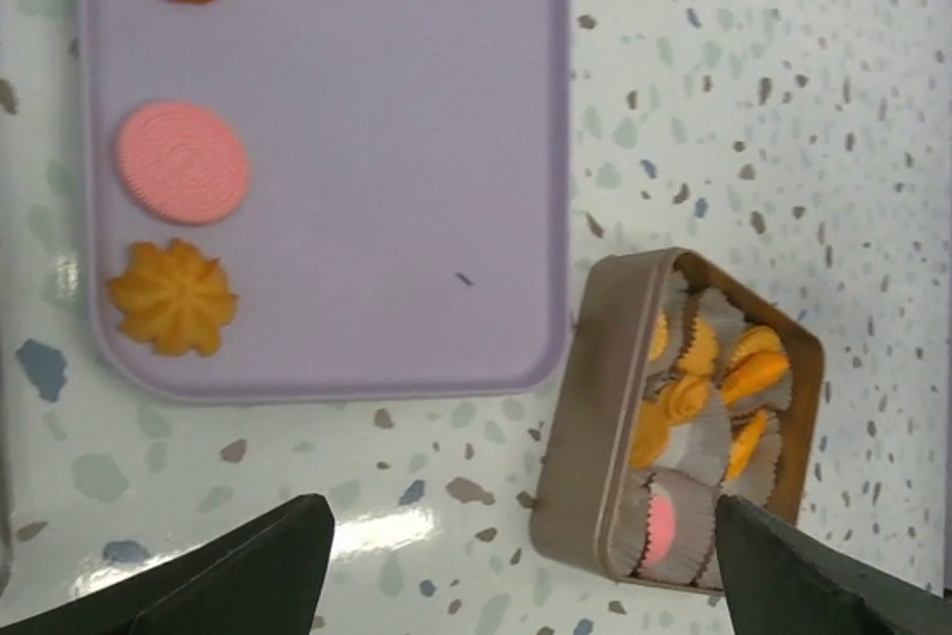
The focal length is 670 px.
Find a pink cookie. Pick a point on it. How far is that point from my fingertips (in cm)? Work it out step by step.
Where the fingertips would meet: at (520, 506), depth ≈ 14.8 cm
Pink cookie: at (183, 164), depth ≈ 24.5 cm
Forward = object depth - fingertip depth = 24.5 - 14.8 = 9.7 cm
Right of the fingertips ≈ -13.1 cm
Down from the fingertips ≈ -11.0 cm
Distance = sqrt(forward^2 + right^2 + down^2) = sqrt(9.7^2 + (-13.1)^2 + (-11.0)^2) = 19.7 cm
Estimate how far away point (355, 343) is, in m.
0.298
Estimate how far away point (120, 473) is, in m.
0.243
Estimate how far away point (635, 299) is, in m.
0.359
